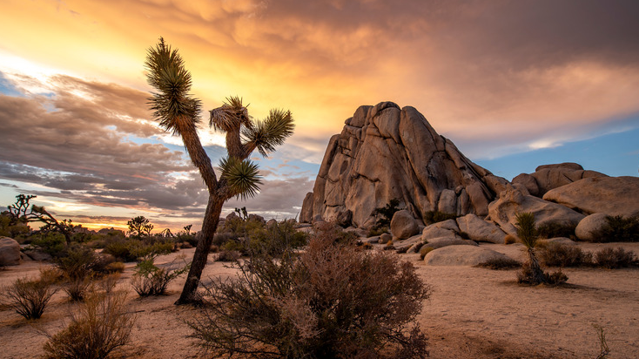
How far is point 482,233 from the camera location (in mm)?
19651

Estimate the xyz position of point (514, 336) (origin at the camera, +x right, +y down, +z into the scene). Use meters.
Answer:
(2.97, 2.39, 4.59)

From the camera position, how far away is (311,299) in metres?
2.87

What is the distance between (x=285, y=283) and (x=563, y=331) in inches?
181

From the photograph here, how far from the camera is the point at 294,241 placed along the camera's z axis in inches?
162

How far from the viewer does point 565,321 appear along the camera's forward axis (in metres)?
5.19

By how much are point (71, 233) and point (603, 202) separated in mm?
33119

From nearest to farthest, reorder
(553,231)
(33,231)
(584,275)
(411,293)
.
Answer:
(411,293) < (584,275) < (553,231) < (33,231)

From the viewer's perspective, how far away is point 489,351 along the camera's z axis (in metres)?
4.07

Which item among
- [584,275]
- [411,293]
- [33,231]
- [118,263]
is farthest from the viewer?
[33,231]

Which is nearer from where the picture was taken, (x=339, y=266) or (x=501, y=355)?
(x=339, y=266)

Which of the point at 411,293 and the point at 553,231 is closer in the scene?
the point at 411,293

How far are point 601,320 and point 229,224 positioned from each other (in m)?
28.9

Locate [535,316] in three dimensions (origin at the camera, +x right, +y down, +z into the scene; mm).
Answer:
(3947, 2505, 5528)

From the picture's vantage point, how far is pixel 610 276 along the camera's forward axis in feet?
28.2

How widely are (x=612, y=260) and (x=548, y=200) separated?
1460cm

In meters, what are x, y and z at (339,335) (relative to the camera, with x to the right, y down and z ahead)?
(0.19, 1.46, 2.81)

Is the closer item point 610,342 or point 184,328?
point 610,342

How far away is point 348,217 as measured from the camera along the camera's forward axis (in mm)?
45806

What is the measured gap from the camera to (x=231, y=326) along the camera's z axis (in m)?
3.13

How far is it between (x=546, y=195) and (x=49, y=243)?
106ft

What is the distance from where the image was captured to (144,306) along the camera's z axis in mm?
7391

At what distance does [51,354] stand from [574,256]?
13.5 meters
